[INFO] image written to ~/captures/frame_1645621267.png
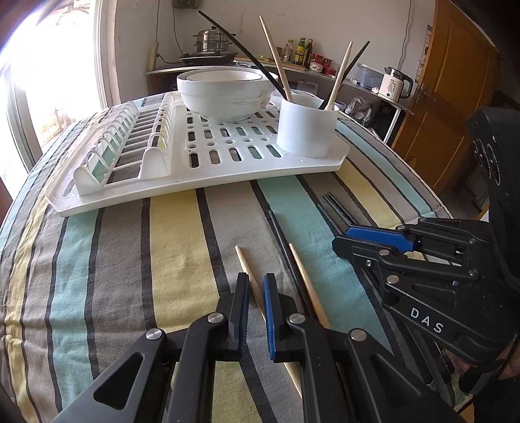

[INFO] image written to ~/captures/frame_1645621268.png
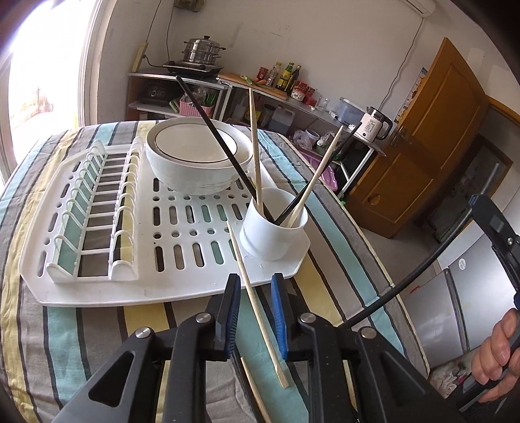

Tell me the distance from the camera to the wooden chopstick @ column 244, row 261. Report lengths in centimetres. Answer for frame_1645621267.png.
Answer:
roughly 13.9 cm
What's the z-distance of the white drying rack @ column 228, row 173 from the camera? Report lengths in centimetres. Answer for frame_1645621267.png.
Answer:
roughly 18.5 cm
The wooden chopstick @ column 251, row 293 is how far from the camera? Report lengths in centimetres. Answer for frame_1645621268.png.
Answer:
roughly 21.2 cm
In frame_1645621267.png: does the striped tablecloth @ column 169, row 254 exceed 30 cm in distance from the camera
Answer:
no
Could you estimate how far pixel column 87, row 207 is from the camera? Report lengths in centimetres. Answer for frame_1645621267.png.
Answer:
roughly 13.5 cm
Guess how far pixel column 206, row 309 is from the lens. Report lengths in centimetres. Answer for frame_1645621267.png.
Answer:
roughly 11.6 cm
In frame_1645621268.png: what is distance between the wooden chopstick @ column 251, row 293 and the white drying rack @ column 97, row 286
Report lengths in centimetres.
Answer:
roughly 16.7 cm
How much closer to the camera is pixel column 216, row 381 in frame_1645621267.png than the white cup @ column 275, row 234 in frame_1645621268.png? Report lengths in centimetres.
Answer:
12.2 cm
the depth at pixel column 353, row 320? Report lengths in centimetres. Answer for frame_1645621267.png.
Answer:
roughly 11.9 cm
